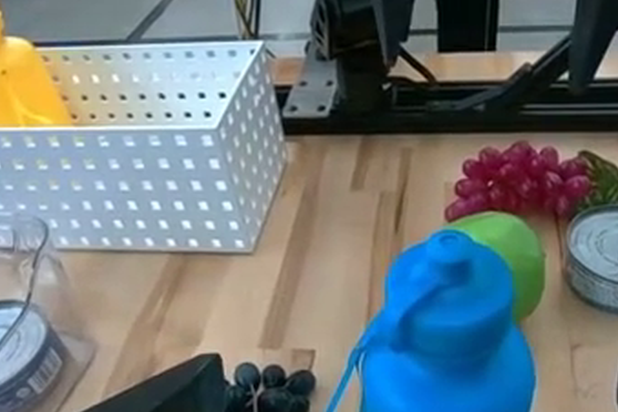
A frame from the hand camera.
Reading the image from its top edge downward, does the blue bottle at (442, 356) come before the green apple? no
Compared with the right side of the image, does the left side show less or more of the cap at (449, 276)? less
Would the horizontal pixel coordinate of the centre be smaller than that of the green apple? yes
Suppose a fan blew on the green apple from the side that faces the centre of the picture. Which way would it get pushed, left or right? right
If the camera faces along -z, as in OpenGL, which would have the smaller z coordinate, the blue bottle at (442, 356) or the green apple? the green apple
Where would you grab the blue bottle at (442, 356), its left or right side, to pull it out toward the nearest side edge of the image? right
